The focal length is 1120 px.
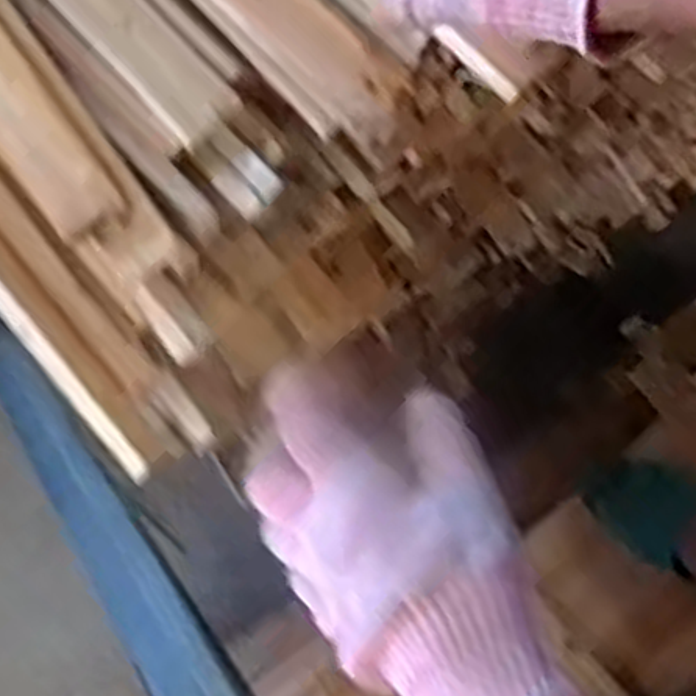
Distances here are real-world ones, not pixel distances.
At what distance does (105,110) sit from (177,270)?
10.9cm

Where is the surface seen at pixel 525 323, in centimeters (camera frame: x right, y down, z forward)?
(30.6, -4.5, 199.1)

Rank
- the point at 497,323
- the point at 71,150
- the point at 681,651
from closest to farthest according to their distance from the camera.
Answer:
1. the point at 71,150
2. the point at 681,651
3. the point at 497,323

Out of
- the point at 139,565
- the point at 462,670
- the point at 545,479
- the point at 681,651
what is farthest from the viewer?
the point at 545,479

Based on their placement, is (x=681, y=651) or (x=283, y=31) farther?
(x=681, y=651)

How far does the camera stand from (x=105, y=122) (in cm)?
66.3

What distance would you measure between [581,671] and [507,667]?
83.7cm

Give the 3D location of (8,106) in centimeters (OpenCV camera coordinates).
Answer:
(-20.1, -14.3, 64.1)

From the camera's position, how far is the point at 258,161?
67.5cm

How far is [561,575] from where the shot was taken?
1233 mm

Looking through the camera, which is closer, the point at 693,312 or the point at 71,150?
the point at 71,150

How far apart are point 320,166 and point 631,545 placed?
27.02 inches

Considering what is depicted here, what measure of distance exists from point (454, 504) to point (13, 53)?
0.39 metres

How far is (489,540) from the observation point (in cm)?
44.6

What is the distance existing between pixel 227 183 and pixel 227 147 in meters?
0.02

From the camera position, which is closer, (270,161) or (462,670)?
(462,670)

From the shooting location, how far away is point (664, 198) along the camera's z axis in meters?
2.06

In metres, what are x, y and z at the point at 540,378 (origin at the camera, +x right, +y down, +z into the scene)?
(0.330, 0.049, 1.985)

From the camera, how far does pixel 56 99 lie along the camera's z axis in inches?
25.75

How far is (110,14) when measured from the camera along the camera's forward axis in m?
0.66

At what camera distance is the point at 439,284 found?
4.579 ft

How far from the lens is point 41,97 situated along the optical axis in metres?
0.65

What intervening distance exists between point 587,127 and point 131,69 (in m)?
0.71
